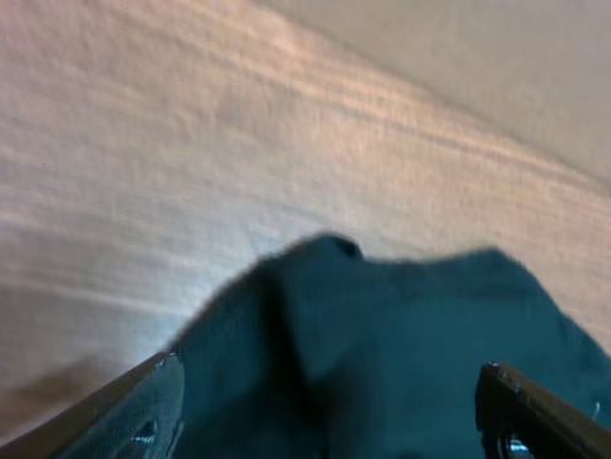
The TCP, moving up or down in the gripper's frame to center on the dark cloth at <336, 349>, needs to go 0.04 m down.
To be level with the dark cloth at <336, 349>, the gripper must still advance 0.06 m.
